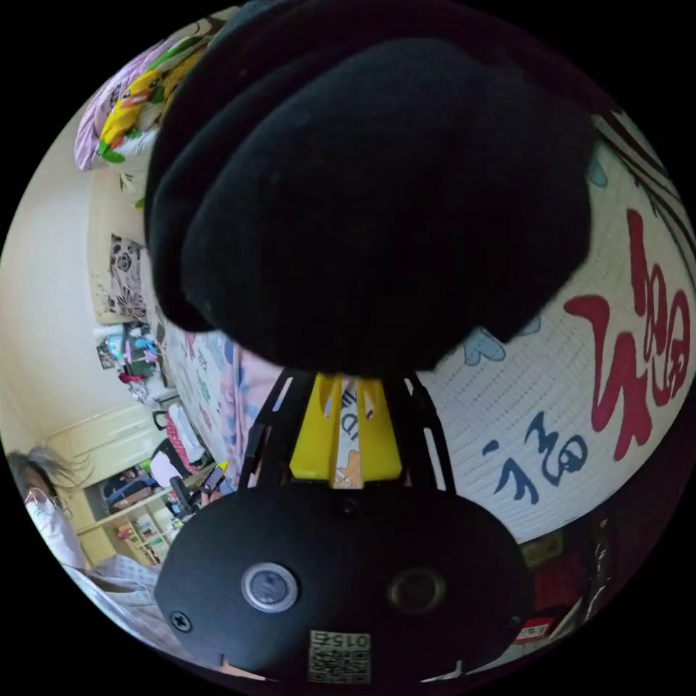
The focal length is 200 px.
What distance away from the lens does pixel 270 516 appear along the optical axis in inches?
1.62

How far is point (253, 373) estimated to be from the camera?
282mm

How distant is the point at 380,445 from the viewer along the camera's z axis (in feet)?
0.219

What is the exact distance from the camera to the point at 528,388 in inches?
4.26

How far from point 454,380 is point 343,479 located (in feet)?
0.625

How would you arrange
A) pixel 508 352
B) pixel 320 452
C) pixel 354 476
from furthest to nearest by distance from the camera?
1. pixel 354 476
2. pixel 508 352
3. pixel 320 452

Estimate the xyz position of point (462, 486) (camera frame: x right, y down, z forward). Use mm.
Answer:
(103, 123, 148)

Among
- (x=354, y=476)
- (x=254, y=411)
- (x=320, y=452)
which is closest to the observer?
(x=320, y=452)

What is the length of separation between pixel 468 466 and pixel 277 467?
16.2 cm

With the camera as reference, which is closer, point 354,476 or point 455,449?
point 455,449

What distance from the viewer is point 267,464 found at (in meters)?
0.060

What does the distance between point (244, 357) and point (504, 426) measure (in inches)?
12.92

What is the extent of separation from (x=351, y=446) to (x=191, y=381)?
0.713m

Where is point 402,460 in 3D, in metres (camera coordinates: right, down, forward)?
(0.017, 0.037, 0.062)

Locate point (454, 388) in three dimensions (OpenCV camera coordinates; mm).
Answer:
(77, 27, 140)

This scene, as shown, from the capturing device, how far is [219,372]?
0.372 m

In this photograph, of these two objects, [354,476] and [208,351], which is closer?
[354,476]

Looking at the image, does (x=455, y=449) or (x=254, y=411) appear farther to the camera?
(x=254, y=411)

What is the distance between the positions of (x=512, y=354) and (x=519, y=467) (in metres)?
0.098

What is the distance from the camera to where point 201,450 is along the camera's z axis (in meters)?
1.149

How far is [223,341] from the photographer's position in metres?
0.322

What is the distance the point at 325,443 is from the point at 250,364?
0.839 ft

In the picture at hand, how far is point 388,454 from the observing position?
64 mm
